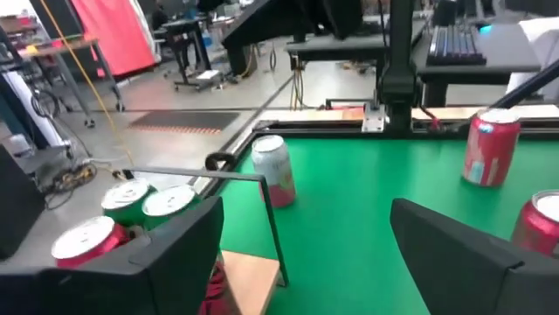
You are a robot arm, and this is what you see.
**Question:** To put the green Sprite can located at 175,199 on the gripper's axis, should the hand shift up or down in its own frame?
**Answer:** down

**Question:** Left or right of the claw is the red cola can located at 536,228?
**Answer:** right

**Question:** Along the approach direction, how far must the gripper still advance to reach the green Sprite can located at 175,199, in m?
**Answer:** 0.172 metres

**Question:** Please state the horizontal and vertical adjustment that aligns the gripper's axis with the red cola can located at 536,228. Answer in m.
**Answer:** right 0.242 metres / down 0.103 metres

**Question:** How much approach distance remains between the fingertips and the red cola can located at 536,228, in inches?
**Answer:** 5.6 inches

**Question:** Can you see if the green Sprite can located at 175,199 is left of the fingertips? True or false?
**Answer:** true

